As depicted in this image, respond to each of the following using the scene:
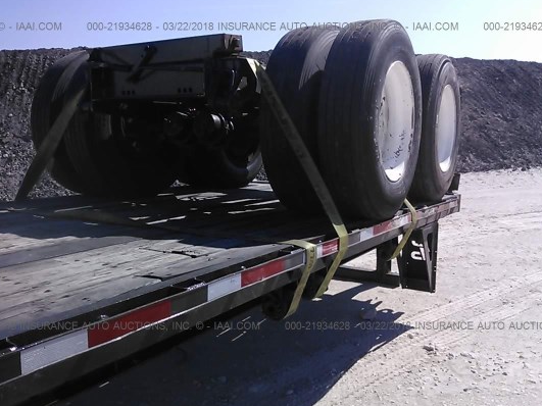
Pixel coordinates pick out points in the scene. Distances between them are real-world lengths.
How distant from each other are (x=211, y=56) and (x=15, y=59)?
16.5 metres

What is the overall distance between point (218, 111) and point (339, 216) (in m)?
1.17

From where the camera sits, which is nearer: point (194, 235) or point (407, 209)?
point (194, 235)

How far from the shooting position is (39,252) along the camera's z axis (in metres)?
2.87

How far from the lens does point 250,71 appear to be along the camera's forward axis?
150 inches

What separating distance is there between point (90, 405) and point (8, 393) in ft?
6.82

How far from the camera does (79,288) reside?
7.48 ft

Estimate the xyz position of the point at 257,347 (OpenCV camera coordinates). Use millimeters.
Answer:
(-99, 1081, 4459)

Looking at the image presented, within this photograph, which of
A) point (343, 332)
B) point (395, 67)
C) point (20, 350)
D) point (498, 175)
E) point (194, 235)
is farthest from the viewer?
point (498, 175)

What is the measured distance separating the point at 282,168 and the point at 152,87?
1.12 metres

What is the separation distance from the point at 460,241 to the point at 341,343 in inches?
168

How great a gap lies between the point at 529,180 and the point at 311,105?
1492 cm

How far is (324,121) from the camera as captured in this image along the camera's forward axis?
359 cm

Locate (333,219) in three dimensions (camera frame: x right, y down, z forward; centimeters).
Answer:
(36, 10, 348)

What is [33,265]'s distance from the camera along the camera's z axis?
2.62m

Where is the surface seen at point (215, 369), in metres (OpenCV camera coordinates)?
(-0.38, 1.14, 4.07)

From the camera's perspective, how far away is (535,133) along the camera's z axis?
2439cm

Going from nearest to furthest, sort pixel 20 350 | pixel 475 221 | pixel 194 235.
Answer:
pixel 20 350 < pixel 194 235 < pixel 475 221

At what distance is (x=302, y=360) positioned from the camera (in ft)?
13.9

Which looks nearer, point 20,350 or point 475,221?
point 20,350

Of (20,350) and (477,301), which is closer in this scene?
(20,350)

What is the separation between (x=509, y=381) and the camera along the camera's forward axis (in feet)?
13.1

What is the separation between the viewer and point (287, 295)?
3.11 m
